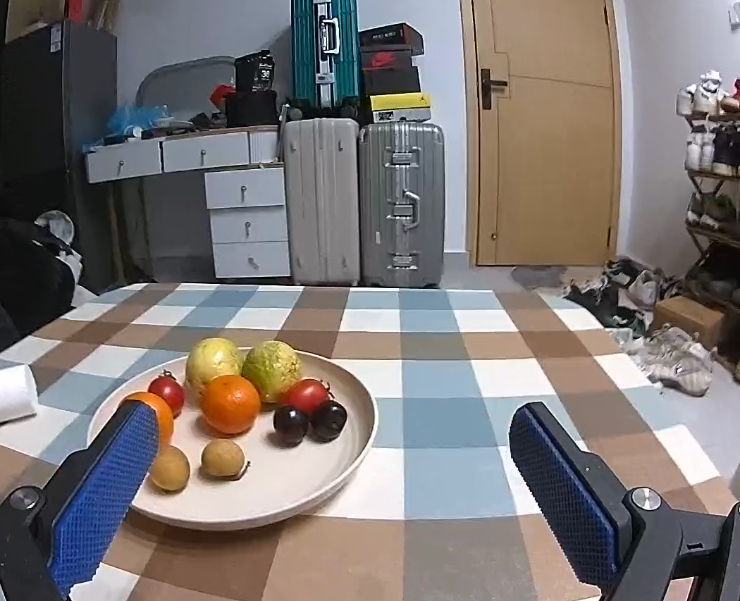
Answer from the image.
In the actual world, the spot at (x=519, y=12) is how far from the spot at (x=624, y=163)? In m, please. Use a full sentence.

A string stretched from the spot at (x=519, y=12) to the spot at (x=624, y=163) would measure 1.033 m.

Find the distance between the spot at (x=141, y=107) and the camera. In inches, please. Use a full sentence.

The z-distance from the camera to the spot at (x=141, y=107) is 76.9 in.

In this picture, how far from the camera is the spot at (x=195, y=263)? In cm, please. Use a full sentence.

Measured from the camera, the spot at (x=195, y=263) is 223.2 cm away.

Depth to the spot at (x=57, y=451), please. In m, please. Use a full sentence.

From where the picture was taken, the spot at (x=57, y=451) is about 0.243 m away.

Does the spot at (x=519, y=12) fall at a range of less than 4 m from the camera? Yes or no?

Yes.

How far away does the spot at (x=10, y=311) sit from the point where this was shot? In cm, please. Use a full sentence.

Seen from the camera, the spot at (x=10, y=311) lies at a depth of 54.4 cm.

